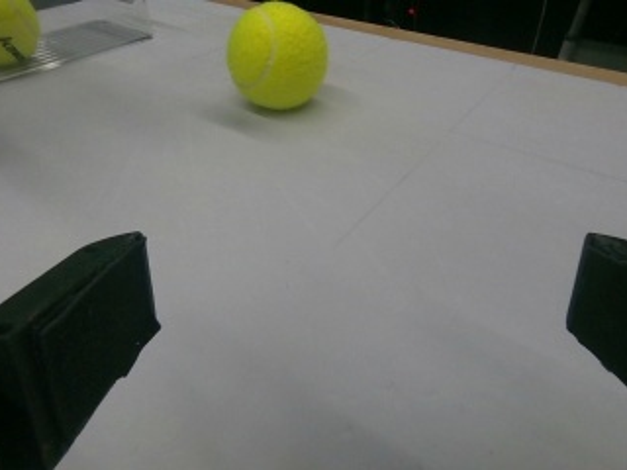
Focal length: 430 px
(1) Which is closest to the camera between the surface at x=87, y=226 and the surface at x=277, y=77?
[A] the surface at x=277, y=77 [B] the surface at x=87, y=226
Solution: [B]
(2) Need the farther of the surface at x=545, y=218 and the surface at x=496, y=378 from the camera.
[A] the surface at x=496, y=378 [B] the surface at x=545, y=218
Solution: [B]
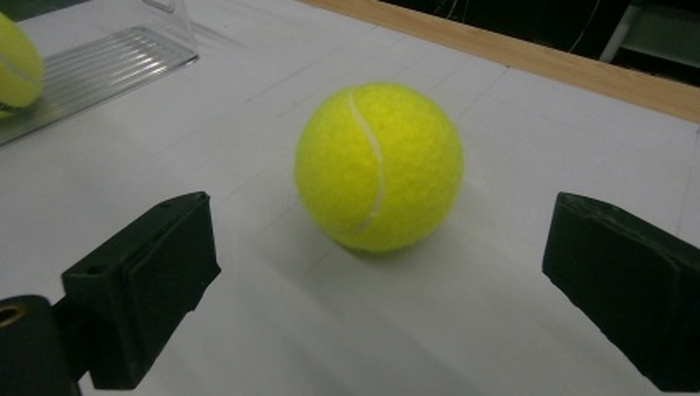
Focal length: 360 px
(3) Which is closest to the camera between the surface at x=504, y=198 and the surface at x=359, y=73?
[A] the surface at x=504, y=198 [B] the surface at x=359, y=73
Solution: [A]
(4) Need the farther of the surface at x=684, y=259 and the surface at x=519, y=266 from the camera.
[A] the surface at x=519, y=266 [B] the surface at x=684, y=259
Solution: [A]
